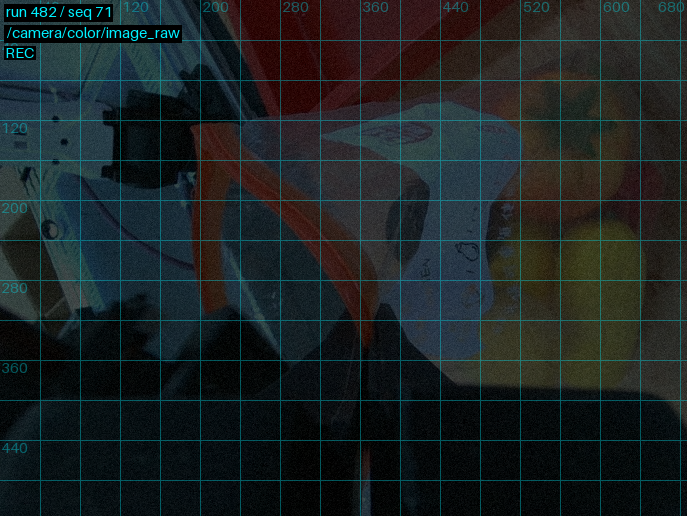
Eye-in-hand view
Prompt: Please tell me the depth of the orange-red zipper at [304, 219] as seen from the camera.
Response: Approximately 0.115 meters

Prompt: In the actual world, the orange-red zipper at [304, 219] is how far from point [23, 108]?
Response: Approximately 0.382 meters

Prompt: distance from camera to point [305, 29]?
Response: Approximately 0.453 meters

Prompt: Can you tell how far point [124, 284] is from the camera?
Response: Approximately 0.750 meters

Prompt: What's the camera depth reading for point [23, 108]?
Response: Approximately 0.383 meters

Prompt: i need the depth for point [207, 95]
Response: Approximately 0.541 meters

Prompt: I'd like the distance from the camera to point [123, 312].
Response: Approximately 0.162 meters

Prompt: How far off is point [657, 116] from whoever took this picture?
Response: Approximately 0.287 meters

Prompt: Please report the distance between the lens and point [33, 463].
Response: Approximately 0.033 meters

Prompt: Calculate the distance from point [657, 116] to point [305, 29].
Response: Approximately 0.321 meters

